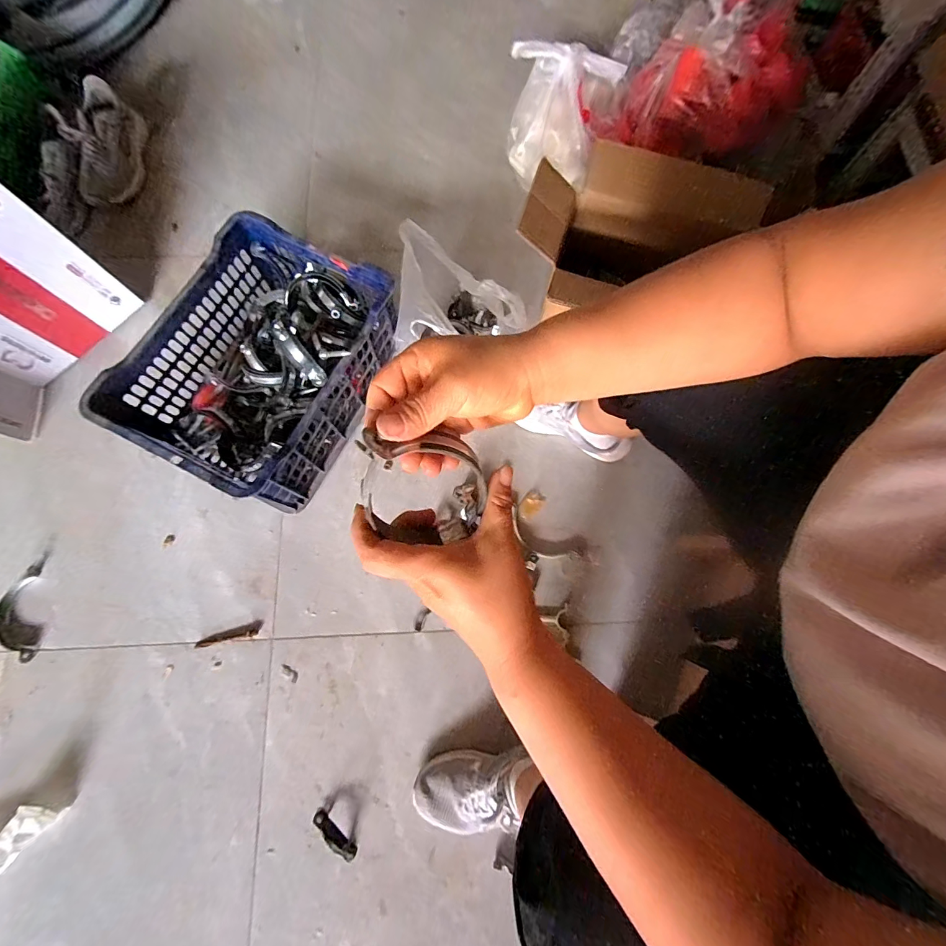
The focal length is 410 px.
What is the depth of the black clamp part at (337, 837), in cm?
61.1
